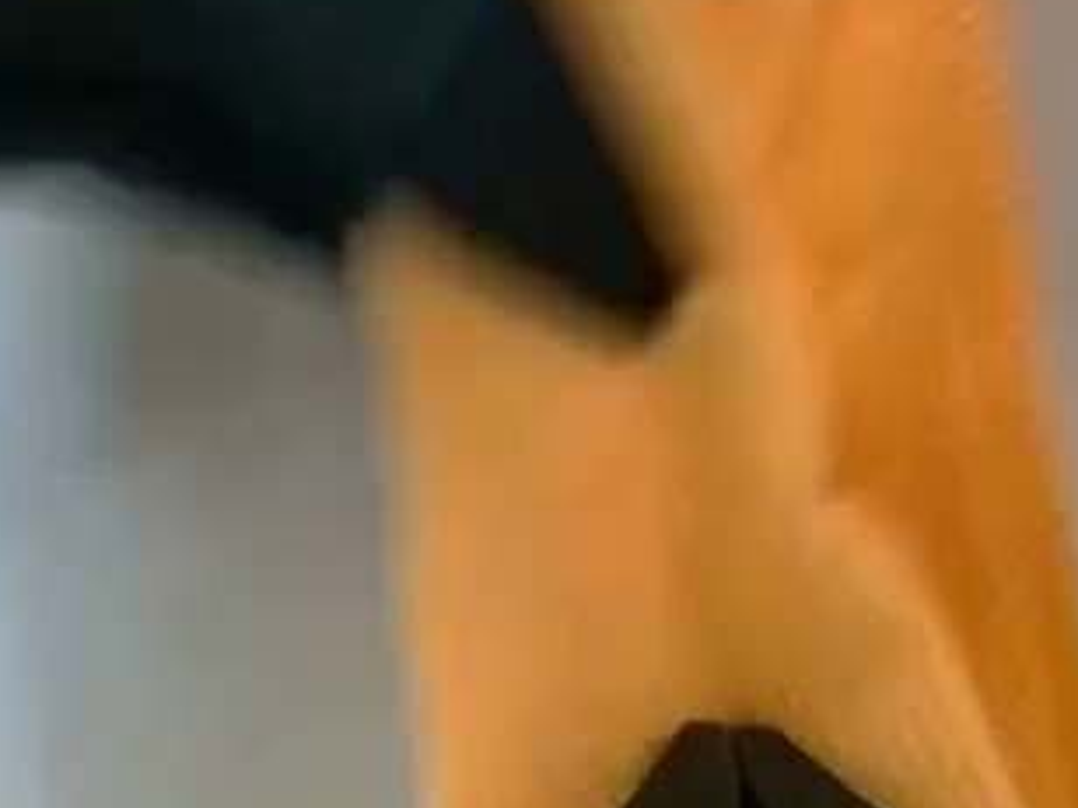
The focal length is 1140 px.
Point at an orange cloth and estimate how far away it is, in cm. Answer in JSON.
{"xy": [733, 529], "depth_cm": 11.5}
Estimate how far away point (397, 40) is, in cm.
10.4
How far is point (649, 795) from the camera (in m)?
0.08
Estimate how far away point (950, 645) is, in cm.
10.9
